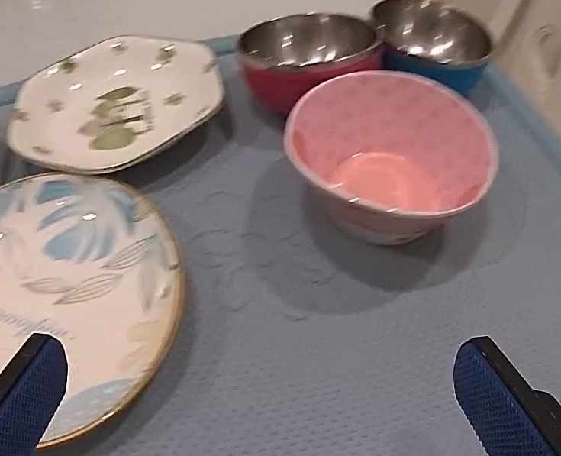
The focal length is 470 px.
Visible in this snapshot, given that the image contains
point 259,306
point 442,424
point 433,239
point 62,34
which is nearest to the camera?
point 442,424

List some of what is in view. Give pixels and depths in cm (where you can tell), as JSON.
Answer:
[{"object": "pink bowl", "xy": [392, 154], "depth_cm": 35.0}, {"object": "round plate", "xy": [41, 307], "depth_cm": 27.1}, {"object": "blue bowl", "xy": [434, 43], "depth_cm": 40.3}, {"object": "red bowl", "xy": [308, 59]}, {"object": "blue mat", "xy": [327, 399], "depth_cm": 24.8}]

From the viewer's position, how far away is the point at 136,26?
0.50 meters

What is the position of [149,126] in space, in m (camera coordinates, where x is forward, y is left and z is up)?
(0.372, 0.108, 0.084)

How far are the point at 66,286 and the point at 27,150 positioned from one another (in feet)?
0.40

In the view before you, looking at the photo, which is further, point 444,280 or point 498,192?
point 498,192

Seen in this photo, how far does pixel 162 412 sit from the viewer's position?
0.24m

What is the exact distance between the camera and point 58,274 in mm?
286

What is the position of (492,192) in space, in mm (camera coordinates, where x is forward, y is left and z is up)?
(338, -165, 26)

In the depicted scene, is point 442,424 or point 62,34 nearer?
point 442,424

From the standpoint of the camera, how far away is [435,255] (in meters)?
0.30

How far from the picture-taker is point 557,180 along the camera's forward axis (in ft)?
1.13

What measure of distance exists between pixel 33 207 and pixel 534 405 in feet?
1.08

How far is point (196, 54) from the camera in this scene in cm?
39.7

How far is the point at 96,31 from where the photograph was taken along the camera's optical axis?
0.49m

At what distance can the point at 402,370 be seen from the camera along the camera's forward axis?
25.8 centimetres

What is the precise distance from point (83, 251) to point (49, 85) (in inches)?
7.45

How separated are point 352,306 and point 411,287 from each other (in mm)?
41
